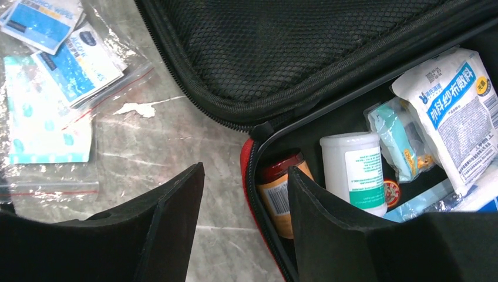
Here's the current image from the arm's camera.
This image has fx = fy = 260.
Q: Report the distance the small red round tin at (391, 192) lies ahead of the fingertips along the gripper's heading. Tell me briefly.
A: Approximately 28 millimeters.
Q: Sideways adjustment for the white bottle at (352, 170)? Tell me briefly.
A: Something like 79 millimeters right.
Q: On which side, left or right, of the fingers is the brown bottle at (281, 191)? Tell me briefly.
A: right
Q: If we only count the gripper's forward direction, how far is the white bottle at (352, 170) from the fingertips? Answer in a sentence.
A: The white bottle at (352, 170) is 23 millimeters ahead.
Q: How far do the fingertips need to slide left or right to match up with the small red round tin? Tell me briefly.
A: Approximately 129 millimeters right.
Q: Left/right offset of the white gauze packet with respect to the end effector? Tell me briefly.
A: Looks like 176 millimeters right.
